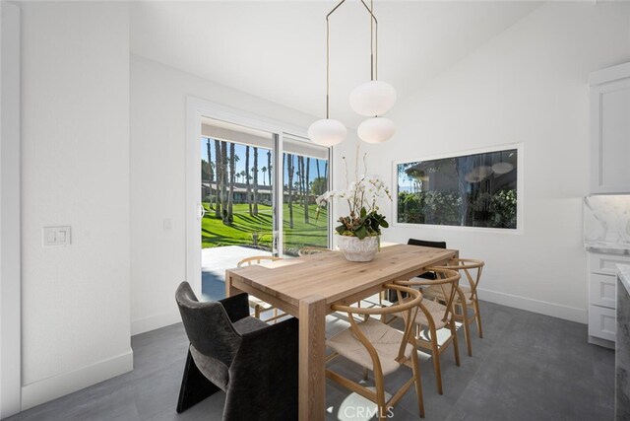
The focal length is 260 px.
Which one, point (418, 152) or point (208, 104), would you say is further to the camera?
point (418, 152)

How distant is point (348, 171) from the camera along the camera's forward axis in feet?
15.6

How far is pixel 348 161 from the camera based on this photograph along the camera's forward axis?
4715 millimetres

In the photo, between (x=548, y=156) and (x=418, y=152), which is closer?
(x=548, y=156)

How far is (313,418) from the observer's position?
1.24m

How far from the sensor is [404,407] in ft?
5.22

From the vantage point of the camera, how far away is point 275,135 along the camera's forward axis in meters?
3.62

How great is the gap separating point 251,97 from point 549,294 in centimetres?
420

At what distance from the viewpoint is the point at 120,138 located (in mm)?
1960

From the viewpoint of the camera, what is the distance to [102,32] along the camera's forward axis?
188 centimetres

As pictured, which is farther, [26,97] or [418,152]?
[418,152]

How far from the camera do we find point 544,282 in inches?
118

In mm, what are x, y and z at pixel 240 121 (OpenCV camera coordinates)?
(-901, -1075, 3170)

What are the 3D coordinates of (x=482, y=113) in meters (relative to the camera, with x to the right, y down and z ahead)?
(2.21, -1.27, 3.44)

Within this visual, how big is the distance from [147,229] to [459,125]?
159 inches

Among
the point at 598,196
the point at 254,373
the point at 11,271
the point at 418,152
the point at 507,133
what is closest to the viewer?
the point at 254,373

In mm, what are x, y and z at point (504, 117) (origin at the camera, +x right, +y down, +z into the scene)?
(2365, -1155, 3262)

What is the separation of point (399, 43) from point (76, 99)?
10.5ft

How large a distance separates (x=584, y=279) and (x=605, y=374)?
1.23 meters

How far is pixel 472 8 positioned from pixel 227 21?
2606 mm

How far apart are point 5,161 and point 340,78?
325 cm

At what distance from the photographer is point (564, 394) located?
5.58ft

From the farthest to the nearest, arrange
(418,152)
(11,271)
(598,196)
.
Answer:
1. (418,152)
2. (598,196)
3. (11,271)
